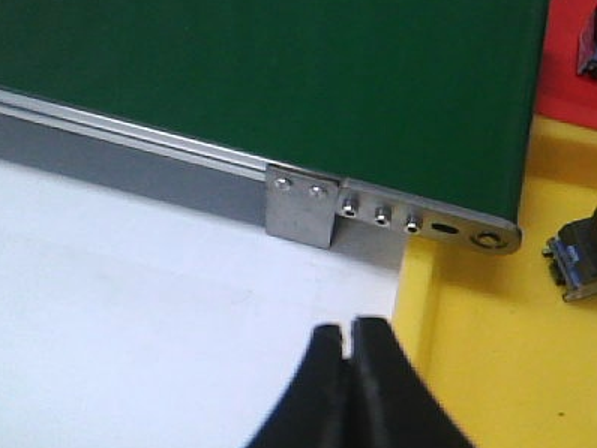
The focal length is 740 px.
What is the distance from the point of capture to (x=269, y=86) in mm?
331

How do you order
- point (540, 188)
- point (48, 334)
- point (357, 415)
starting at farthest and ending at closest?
point (540, 188)
point (48, 334)
point (357, 415)

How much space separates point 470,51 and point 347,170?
0.293ft

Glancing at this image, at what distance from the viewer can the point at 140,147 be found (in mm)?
330

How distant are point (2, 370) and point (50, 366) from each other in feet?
0.066

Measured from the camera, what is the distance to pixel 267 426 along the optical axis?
0.285 feet

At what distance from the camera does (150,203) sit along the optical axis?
382mm

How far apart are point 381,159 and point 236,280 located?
0.099m

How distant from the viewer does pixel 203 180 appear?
0.389 meters

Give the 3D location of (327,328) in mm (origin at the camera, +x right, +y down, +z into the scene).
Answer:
(5, 16, 114)

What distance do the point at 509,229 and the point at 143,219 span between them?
0.181m

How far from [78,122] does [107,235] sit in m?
0.068

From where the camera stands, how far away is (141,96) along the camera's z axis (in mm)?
326

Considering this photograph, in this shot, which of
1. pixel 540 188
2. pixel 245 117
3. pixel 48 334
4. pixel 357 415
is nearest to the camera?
pixel 357 415

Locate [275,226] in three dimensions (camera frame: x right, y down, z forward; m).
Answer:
(-0.011, 0.001, 0.366)

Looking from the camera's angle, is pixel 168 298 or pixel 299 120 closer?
pixel 299 120

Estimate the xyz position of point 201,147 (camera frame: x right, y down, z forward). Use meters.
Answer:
(-0.042, -0.033, 0.320)

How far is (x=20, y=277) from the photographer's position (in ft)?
1.187

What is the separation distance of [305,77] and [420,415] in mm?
263

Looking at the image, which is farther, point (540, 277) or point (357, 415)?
point (540, 277)

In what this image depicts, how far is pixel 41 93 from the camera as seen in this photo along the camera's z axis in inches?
12.78

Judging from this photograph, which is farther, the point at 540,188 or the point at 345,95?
the point at 540,188

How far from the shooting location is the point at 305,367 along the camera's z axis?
100 millimetres
